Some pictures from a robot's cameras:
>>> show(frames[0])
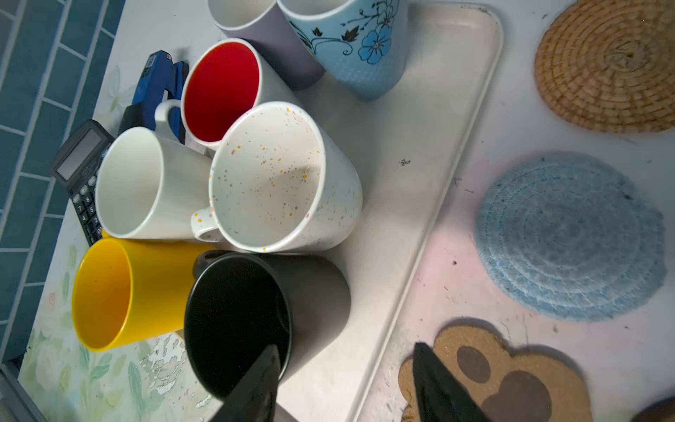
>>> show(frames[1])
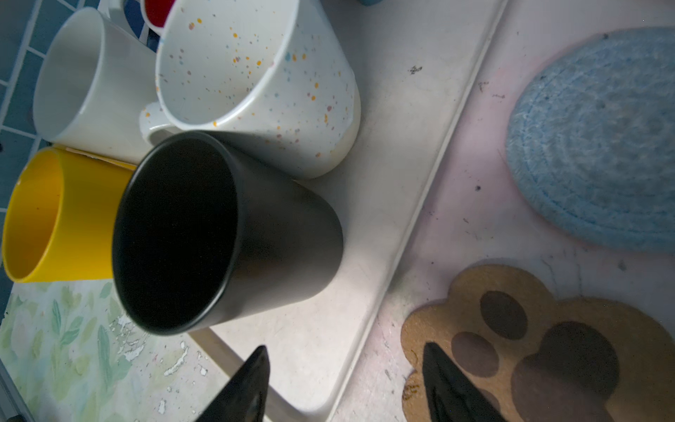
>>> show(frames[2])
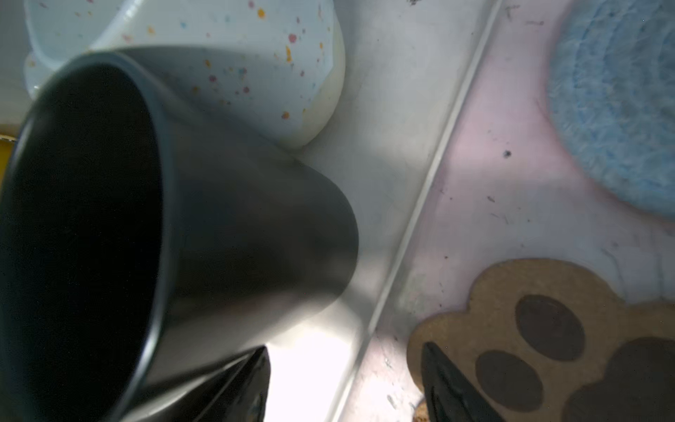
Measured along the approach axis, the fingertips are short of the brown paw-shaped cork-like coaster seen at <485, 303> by 1.4 centimetres.
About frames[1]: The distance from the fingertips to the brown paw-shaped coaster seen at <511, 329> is 9.8 centimetres.
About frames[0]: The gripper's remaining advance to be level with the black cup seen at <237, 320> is 7.1 centimetres.
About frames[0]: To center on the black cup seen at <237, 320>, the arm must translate left.
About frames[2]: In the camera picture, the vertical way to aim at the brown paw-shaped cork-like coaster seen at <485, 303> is up.
